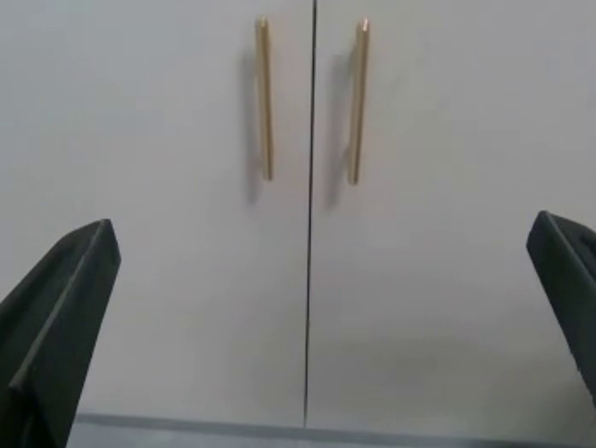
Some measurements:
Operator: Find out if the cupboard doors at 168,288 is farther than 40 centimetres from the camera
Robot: yes
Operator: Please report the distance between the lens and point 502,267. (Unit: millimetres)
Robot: 611 millimetres
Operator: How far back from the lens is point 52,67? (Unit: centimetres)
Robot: 49.3 centimetres
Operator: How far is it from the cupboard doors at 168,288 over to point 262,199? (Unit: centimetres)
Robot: 17.6 centimetres
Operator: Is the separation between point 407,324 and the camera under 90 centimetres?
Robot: yes
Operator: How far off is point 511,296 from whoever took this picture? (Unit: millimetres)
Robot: 636 millimetres
